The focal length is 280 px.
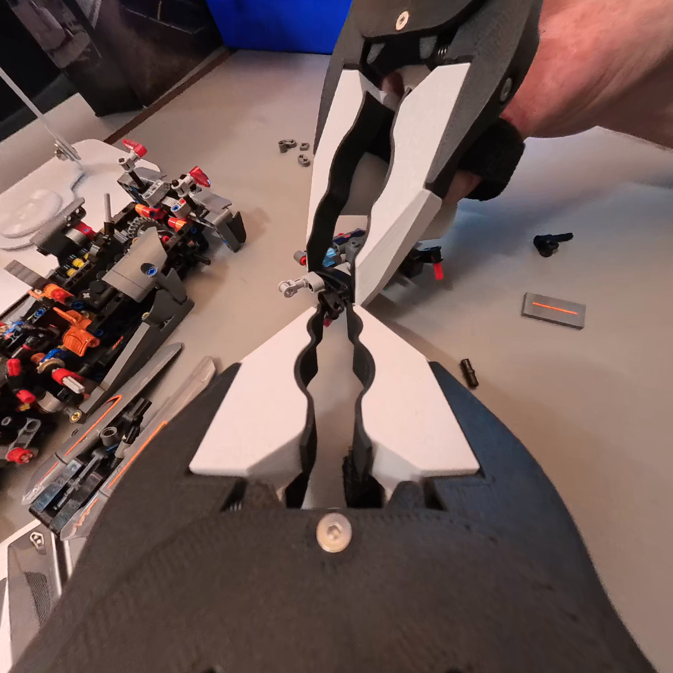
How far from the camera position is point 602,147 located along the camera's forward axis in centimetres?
22.5

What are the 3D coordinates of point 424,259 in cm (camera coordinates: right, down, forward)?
(5.2, -4.5, 16.6)

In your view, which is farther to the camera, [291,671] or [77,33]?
[77,33]

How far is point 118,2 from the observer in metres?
0.304

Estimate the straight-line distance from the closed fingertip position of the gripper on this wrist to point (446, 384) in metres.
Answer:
0.080

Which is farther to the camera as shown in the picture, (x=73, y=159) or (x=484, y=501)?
(x=73, y=159)

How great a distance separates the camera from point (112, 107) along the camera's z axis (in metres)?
0.358

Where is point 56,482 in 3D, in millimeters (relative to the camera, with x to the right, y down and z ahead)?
(-147, 76, 148)

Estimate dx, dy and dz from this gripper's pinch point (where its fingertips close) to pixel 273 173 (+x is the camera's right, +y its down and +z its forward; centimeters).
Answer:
(-6.0, -14.0, 11.7)

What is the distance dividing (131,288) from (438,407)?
18.7cm

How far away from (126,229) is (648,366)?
368 millimetres

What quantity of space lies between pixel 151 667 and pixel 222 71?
0.538m

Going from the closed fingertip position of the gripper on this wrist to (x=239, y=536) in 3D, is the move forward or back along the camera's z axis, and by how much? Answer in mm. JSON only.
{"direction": "back", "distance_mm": 103}

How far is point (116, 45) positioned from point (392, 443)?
502mm

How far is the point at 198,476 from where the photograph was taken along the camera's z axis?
0.062 meters

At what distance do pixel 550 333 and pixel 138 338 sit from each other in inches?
10.21

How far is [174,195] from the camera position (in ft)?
0.783

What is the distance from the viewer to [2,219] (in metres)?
0.276

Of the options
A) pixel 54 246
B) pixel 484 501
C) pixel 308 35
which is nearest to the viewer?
pixel 484 501

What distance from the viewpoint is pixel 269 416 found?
7.5 cm

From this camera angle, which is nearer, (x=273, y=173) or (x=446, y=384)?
(x=446, y=384)

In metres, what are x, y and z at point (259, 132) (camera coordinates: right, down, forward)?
(-0.083, -0.218, 0.302)

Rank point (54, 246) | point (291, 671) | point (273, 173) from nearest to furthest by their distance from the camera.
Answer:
point (291, 671) → point (54, 246) → point (273, 173)

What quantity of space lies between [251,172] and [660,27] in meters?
0.268

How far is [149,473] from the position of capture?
2.45 inches

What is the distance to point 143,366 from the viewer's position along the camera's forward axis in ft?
0.647

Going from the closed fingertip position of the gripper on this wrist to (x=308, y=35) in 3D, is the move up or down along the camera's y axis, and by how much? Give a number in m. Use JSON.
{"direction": "up", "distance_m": 0.352}
